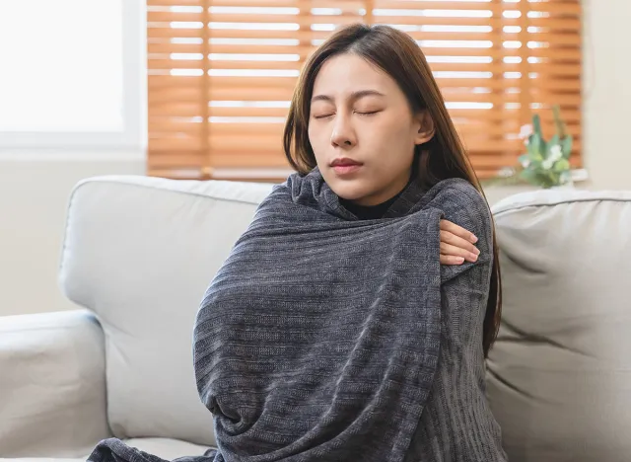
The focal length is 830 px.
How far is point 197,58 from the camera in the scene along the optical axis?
2.55 metres

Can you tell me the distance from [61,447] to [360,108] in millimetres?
848

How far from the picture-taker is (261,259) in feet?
4.19

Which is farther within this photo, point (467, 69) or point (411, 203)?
point (467, 69)

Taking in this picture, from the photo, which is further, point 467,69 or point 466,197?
point 467,69

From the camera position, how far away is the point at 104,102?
270 centimetres

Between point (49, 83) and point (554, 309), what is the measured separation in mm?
1915

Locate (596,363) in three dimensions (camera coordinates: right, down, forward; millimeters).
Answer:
(455, 215, 1335)

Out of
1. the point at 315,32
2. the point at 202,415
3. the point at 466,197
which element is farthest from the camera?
the point at 315,32

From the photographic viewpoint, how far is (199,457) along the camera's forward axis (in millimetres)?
1325

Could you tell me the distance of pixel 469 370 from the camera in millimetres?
1157

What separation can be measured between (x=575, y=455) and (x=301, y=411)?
49 cm

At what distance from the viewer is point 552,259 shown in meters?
1.38

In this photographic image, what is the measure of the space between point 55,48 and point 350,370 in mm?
1957

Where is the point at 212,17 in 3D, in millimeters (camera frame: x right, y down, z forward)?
(-317, -657, 2541)

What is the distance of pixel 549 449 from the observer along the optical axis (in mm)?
1355

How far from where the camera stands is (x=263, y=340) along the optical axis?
121cm

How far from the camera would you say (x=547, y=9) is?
2.65 meters

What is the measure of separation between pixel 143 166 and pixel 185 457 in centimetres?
136

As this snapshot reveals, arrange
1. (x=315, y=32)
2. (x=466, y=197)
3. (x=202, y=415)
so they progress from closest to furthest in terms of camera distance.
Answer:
(x=466, y=197), (x=202, y=415), (x=315, y=32)

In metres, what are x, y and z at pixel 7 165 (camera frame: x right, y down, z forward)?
(-0.92, -0.20, 2.46)

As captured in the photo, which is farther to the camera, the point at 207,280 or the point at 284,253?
the point at 207,280

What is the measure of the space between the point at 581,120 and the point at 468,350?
68.6 inches
